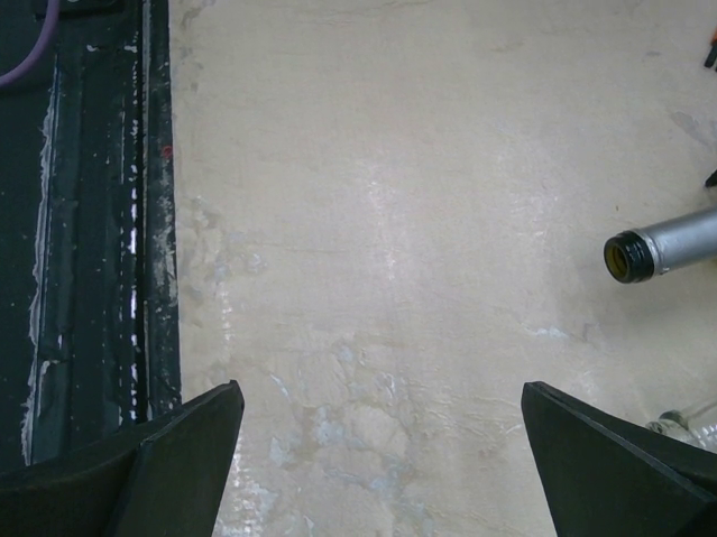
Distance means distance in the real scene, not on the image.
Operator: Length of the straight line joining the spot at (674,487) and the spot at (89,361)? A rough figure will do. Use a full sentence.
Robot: Measured point to point, the spot at (674,487) and the spot at (89,361) are 13in apart.
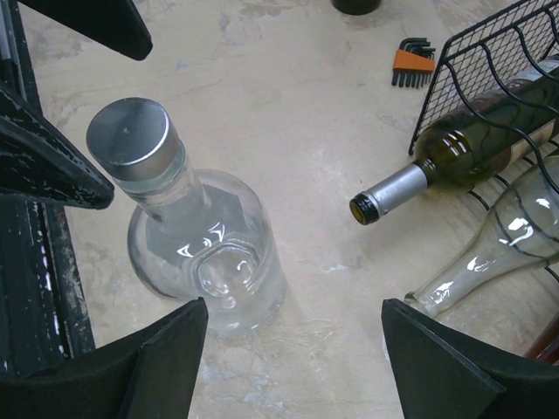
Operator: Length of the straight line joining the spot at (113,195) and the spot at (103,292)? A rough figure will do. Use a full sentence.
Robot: Measured point to point, the spot at (113,195) and the spot at (103,292) are 11in apart.
